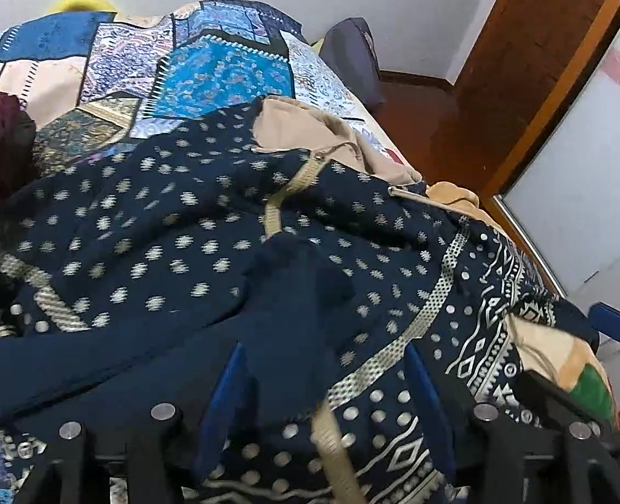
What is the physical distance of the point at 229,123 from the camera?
35.6cm

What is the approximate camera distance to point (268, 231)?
292 millimetres

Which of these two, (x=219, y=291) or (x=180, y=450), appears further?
(x=219, y=291)

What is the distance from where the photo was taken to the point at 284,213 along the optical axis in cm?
31.0

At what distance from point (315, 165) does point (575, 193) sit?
1.047 metres

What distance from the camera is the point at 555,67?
1.171 m

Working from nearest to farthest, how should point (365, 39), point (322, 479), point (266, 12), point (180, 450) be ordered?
1. point (180, 450)
2. point (322, 479)
3. point (266, 12)
4. point (365, 39)

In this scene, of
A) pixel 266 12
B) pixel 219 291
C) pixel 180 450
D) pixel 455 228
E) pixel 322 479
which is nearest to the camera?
pixel 180 450

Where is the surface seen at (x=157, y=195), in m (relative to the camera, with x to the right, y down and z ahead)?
(-0.122, -0.046, 0.248)

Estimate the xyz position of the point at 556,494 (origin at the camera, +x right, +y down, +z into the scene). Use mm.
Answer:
(56, 56, 46)

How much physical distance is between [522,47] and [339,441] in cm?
202.1

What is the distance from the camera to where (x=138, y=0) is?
0.912 m

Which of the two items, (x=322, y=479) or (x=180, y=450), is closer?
(x=180, y=450)

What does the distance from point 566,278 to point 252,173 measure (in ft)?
3.875

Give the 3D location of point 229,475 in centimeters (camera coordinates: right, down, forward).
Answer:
(-4.5, 11.9, 14.9)

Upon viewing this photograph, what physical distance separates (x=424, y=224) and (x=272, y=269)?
0.169m

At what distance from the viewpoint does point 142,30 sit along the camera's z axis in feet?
1.621

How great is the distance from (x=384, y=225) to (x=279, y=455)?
0.219m

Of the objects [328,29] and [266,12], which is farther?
[328,29]

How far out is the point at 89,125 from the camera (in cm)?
30.6

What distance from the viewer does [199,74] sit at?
1.430 ft

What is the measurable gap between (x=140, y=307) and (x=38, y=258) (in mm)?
98

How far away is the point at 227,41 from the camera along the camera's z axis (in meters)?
0.473
